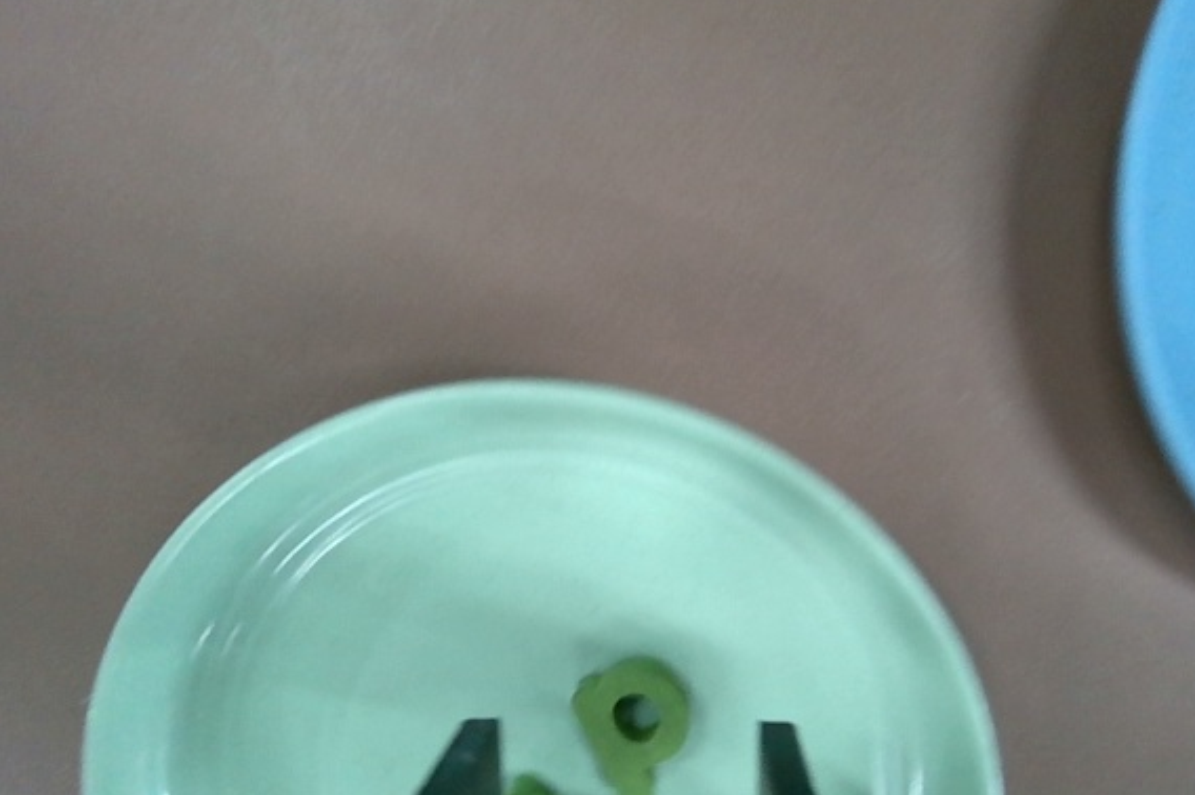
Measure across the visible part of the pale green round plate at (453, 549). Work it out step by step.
True span ≈ 18.3 cm
Edges: (97, 680), (975, 680)
Apparent span = 975 - 97 = 878 px
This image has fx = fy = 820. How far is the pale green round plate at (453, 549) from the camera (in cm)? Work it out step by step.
Depth = focal length · true span / apparent span = 820 · 18.3 / 878 = 17.1 cm
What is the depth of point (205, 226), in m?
0.180
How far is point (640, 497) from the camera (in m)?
0.180
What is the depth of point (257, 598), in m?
0.182
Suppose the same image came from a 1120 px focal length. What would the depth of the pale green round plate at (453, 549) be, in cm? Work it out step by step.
Depth = focal length · true span / apparent span = 1120 · 18.3 / 878 = 23.3 cm
